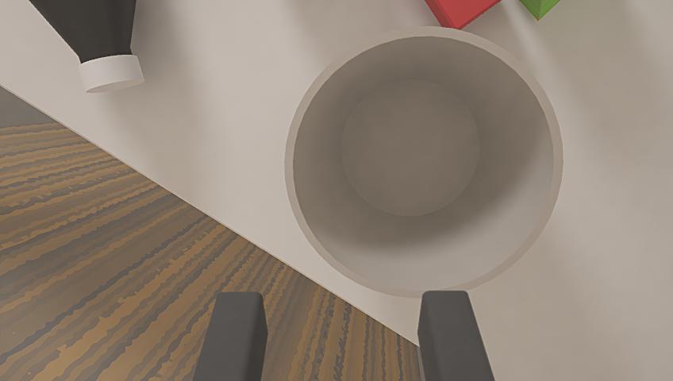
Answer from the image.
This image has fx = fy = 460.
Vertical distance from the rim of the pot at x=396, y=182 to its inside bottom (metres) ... 0.073 meters
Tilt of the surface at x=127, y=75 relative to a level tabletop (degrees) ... 58°
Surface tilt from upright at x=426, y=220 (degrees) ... 18°
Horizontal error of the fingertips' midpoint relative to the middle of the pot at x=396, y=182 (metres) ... 0.028 meters
